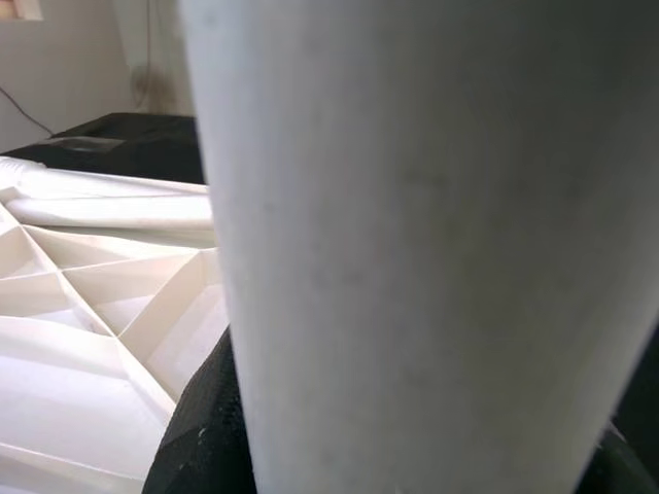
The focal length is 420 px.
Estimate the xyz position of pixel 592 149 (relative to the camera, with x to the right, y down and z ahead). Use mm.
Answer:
(26, -9, 42)

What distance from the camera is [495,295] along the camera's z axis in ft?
0.156

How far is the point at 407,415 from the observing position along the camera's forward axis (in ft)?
0.180

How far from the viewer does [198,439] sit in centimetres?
6.0

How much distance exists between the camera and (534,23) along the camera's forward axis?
3.7 centimetres

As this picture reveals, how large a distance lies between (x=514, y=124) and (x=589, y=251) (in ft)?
0.058

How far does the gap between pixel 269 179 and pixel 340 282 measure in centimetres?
1.5

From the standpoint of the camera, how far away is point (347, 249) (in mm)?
48

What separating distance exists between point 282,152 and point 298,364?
28 millimetres

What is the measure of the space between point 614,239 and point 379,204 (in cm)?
2.7

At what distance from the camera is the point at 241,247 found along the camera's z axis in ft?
0.184

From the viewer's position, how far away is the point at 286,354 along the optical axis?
0.057 metres

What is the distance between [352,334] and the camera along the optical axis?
0.052 meters

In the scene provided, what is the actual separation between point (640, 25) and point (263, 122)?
3.7cm

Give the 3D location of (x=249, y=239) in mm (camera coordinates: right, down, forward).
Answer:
(-10, 0, 54)

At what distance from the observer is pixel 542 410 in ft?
0.183

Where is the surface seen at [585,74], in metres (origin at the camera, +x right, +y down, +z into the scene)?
(0.024, -0.016, 0.039)

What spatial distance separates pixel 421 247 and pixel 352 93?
0.059 feet
